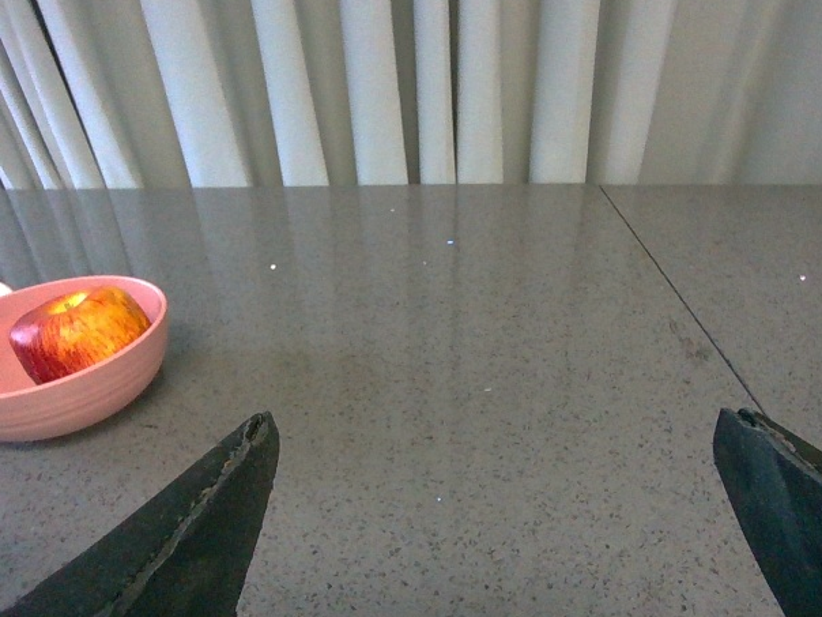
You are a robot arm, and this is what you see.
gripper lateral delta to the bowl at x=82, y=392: Left by 0.199 meters
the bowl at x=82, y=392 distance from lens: 0.289 meters
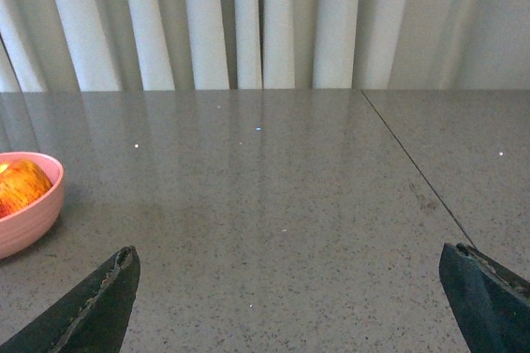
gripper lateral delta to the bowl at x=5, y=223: Left by 0.196 meters
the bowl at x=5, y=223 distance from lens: 0.285 meters
